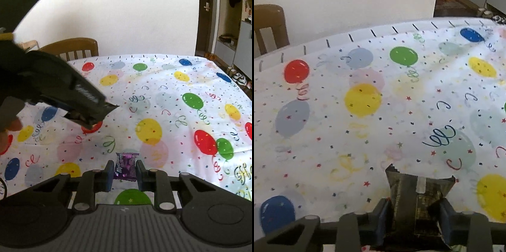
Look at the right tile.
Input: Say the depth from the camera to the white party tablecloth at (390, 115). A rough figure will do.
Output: Approx. 24 cm
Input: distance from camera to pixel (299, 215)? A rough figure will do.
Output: Approx. 18 cm
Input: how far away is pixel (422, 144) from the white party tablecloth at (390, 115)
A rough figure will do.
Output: Approx. 5 cm
